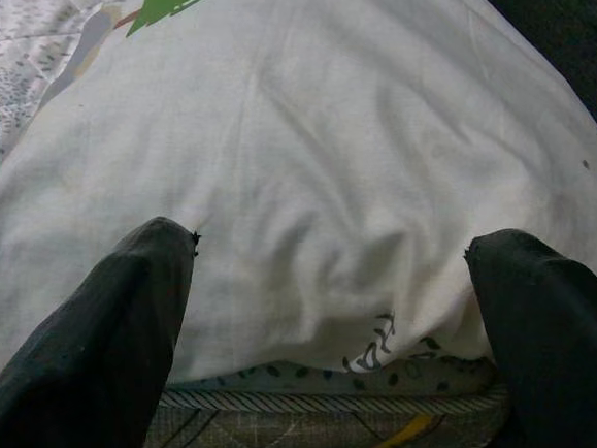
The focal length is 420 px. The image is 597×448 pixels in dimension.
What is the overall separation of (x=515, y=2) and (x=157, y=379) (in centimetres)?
40.1

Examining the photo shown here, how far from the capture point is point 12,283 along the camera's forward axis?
187 mm

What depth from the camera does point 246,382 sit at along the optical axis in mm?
257

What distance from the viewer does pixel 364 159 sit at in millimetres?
172

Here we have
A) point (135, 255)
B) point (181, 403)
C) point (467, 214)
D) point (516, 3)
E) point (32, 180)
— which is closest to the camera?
point (135, 255)

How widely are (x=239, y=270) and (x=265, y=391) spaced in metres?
0.118

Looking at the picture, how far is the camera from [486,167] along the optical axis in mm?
167

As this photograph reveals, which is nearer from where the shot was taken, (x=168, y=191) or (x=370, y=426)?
(x=168, y=191)

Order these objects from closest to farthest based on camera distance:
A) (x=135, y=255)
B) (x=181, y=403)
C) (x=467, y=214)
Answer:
1. (x=135, y=255)
2. (x=467, y=214)
3. (x=181, y=403)

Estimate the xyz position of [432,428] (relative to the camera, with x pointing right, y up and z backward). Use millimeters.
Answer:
(90, -137, -282)

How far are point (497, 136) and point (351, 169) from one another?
0.064 m

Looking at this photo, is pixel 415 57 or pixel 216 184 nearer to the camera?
pixel 216 184

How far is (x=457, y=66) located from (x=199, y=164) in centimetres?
13.0

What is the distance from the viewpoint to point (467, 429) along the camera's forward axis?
0.292 metres

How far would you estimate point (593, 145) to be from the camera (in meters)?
0.196

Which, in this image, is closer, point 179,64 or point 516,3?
point 179,64

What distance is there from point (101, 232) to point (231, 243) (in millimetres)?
58

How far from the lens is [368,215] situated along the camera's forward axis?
167 mm

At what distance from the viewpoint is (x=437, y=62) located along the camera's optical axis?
200 mm

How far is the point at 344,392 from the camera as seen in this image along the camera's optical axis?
0.268m

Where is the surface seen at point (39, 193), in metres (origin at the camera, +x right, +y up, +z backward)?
(-0.115, 0.014, -0.188)

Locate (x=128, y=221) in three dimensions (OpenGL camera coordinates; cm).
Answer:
(-7.3, 0.1, -18.0)
